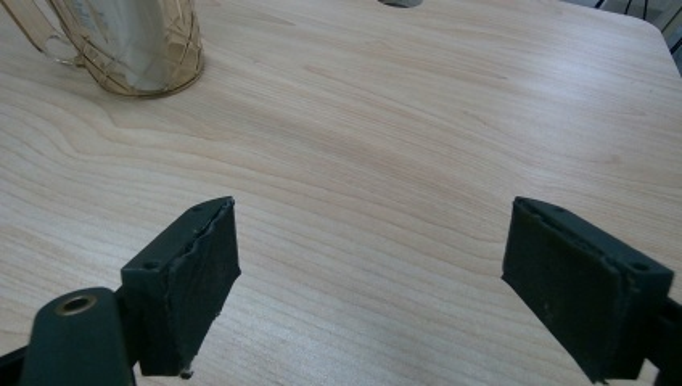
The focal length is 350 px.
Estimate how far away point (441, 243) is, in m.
0.169
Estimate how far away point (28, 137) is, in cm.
19.2
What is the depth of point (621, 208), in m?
0.191
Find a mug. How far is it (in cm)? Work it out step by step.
Position in the image: (134, 37)
Endpoints: (37, 48), (201, 48)
Span in pixels = 201 - 37 = 164 px
True span ≈ 10.0 cm
Depth = focal length × true span / span in pixels = 350 × 10.0 / 164 = 21.3 cm
